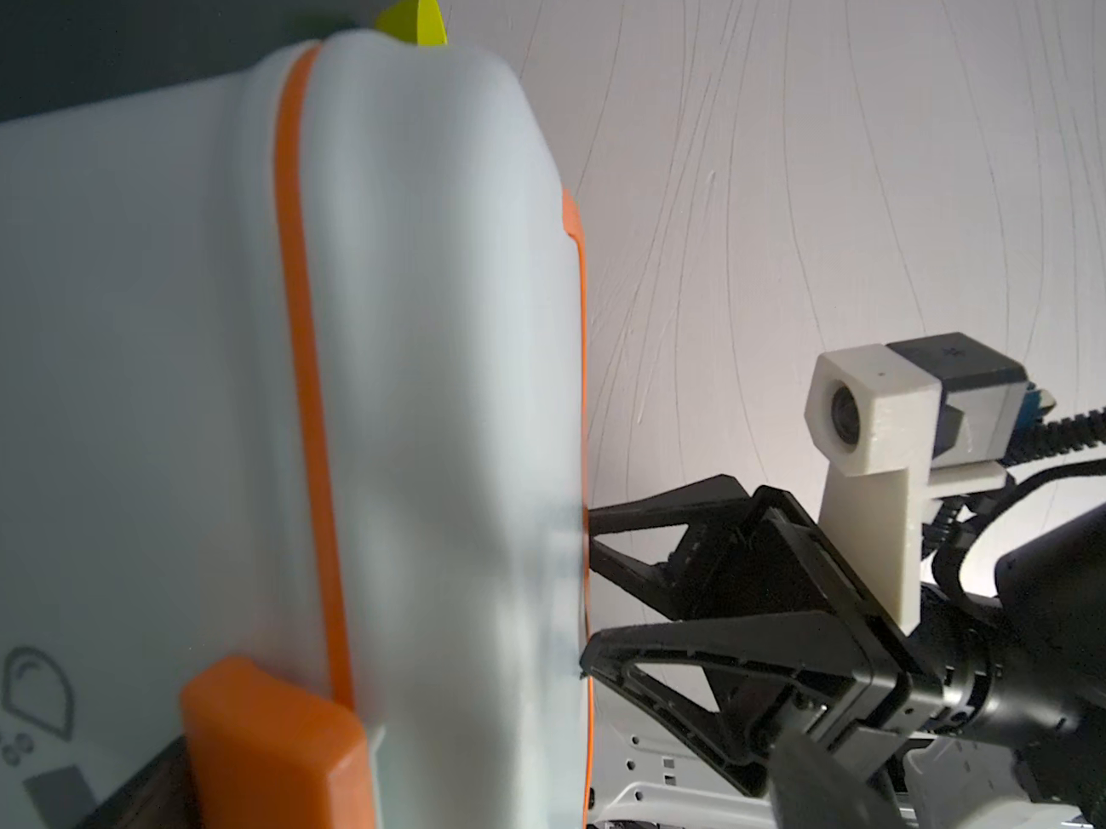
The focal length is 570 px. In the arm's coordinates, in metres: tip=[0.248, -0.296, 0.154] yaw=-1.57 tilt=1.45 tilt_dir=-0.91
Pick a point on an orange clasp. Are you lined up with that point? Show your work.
Orange clasp: at (279, 799)
Spot straight below the gripper: (41, 746)
Gap right in the picture ≈ -0.019 m (as if seen from straight overhead; perspective puts the point's pixel right of the landing spot)
Gap up in the picture ≈ 0.001 m
Picture right, in the arm's axes = (cos(yaw), sin(yaw)) = (cos(-1.57), sin(-1.57)) = (0.001, -1.000)
Picture up, in the arm's axes = (-sin(yaw), cos(yaw)) = (1.000, 0.001)
Move = gap right × picture right + gap up × picture up = -0.019 × (0.001, -1.000) + 0.001 × (1.000, 0.001) = (0.001, 0.019) m
New position = tip + move = (0.248, -0.296) + (0.001, 0.019) = (0.249, -0.277) m
Length of the move = √(0.001² + 0.019²) = 0.019 m
Lined up (within 0.02 m)? 0.019 < 0.02, so yes
